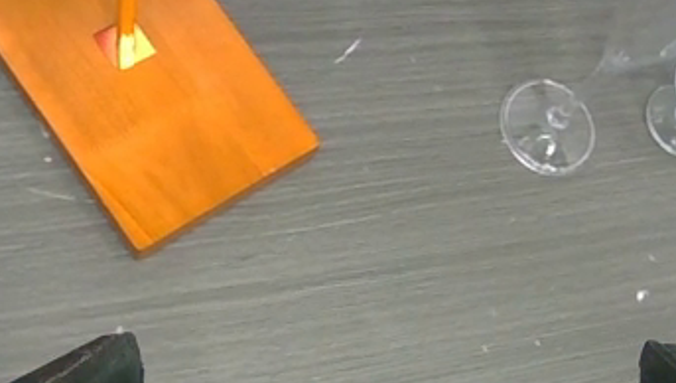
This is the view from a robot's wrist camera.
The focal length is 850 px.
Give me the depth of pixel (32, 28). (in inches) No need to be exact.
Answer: Around 19 in.
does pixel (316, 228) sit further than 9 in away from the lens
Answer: Yep
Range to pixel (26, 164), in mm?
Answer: That's 470 mm.
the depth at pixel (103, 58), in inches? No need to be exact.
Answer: Around 19 in.
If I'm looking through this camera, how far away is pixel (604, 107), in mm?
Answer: Somewhere near 573 mm.
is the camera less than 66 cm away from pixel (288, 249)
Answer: Yep
